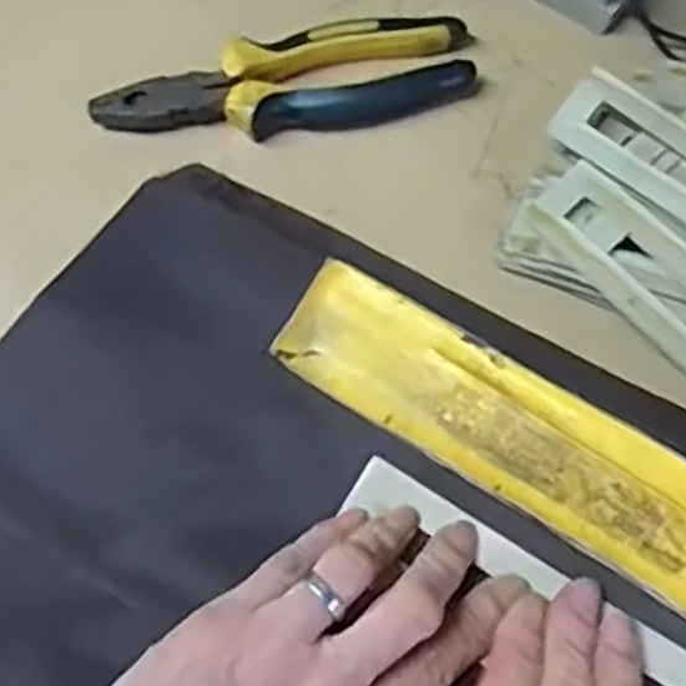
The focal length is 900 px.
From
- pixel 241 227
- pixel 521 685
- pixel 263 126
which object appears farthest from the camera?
pixel 263 126

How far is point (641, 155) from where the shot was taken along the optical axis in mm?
410

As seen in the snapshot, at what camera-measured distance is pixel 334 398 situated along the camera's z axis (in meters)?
0.355

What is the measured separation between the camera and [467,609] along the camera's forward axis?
12.78 inches

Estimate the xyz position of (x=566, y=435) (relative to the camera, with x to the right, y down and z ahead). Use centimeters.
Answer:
(8.3, 3.4, 33.8)

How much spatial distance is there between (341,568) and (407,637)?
0.098 ft

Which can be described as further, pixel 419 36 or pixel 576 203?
pixel 419 36

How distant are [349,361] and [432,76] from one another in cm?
18.7

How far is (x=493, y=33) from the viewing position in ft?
1.638

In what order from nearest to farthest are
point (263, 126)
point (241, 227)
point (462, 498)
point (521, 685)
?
1. point (521, 685)
2. point (462, 498)
3. point (241, 227)
4. point (263, 126)

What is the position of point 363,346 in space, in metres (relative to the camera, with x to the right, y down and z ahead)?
(0.008, 0.001, 0.355)

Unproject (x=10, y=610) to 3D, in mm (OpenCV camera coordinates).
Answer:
(-119, 95, 347)

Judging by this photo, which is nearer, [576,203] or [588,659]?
[588,659]

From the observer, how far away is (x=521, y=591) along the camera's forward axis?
0.331 m

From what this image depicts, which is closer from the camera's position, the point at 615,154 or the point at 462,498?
the point at 462,498

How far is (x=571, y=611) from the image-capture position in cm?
32.5

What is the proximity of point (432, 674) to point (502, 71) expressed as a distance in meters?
0.318

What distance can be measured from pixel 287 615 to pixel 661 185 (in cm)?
25.0

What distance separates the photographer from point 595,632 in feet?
1.053

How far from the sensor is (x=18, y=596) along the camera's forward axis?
347mm

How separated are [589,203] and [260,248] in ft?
0.501

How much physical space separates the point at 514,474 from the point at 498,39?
275mm

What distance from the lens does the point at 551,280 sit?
41.1 cm
